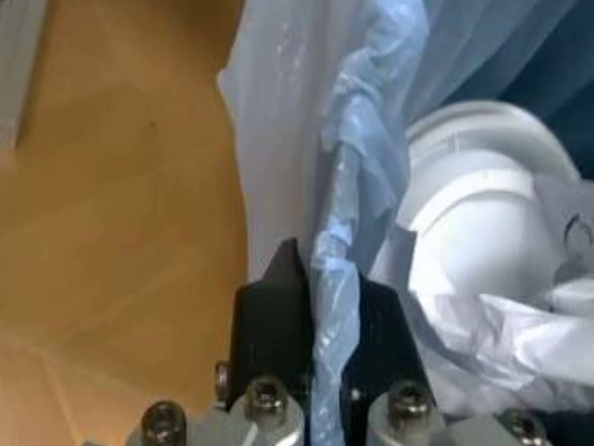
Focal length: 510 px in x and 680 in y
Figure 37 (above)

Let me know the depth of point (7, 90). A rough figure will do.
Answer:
Approx. 710mm.
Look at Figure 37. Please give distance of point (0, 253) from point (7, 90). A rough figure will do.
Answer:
Approx. 177mm.
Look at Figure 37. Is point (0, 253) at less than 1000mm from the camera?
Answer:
Yes.
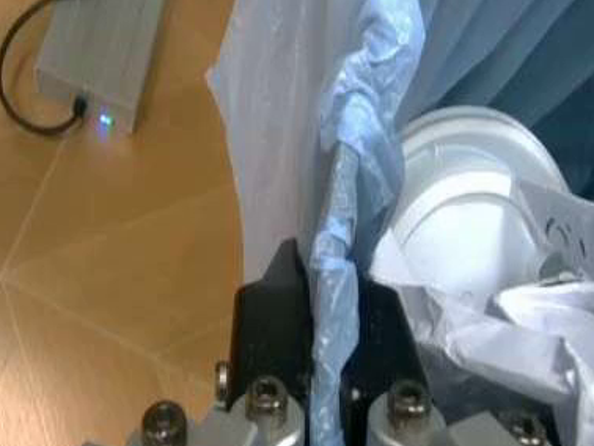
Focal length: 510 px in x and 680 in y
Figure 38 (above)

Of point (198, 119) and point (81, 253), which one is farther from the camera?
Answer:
Point (198, 119).
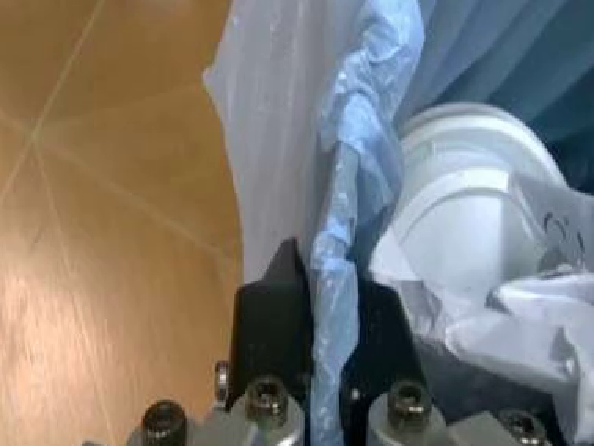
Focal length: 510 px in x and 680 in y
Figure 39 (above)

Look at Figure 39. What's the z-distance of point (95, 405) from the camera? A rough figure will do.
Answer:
Approx. 430mm.
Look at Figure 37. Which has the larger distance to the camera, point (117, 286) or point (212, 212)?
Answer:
Point (212, 212).
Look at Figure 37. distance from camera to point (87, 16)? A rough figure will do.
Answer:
Approx. 842mm.
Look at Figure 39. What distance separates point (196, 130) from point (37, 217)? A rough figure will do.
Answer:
Approx. 167mm.
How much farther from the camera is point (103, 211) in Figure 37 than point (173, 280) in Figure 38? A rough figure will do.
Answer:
121mm.
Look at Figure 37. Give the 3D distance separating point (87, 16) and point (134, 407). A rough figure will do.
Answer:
Approx. 489mm.
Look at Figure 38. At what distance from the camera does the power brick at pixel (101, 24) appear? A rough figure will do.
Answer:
Approx. 672mm.
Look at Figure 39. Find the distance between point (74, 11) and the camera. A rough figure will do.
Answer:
Approx. 505mm.
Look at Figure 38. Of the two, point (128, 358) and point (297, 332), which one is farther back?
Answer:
Point (128, 358).
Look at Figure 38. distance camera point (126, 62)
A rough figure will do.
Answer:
Approx. 672mm.
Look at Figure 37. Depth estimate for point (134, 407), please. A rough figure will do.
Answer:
Approx. 709mm.
